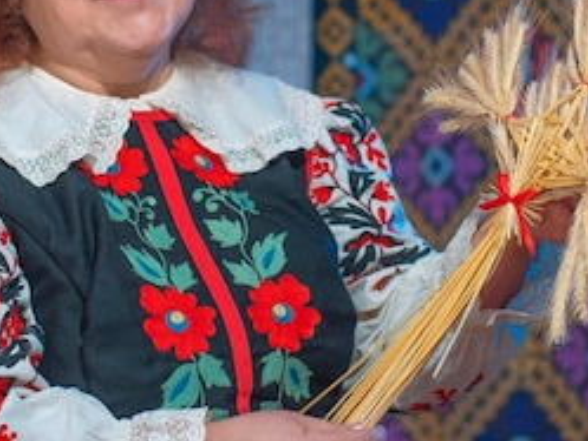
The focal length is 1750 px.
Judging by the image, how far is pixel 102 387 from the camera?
1849 mm

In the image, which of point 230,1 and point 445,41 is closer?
point 230,1

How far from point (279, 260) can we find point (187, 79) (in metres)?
0.29

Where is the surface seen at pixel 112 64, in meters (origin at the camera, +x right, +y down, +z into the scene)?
(-0.21, -0.18, 2.01)

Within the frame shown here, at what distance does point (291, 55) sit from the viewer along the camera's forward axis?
13.9ft

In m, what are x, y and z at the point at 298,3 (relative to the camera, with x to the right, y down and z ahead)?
(0.01, -0.52, 4.23)

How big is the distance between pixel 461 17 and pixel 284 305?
230 cm

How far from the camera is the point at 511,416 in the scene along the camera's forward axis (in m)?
4.12

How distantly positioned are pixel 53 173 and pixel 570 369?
236cm

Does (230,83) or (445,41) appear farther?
(445,41)

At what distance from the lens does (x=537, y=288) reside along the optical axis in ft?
6.75

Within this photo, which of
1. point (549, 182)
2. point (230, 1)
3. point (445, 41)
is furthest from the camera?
point (445, 41)

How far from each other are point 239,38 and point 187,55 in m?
0.12

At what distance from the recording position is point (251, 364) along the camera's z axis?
6.23 ft

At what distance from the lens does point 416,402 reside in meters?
2.09

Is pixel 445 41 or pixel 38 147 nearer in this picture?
pixel 38 147

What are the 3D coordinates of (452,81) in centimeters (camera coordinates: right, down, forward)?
(18, -16, 202)

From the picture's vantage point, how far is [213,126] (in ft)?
6.76

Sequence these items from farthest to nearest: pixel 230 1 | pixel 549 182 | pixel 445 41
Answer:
pixel 445 41 > pixel 230 1 > pixel 549 182

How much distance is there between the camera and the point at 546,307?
6.71ft

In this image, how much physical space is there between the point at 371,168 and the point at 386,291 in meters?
0.18

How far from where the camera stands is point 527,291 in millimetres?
2055

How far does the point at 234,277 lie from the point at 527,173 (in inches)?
13.2
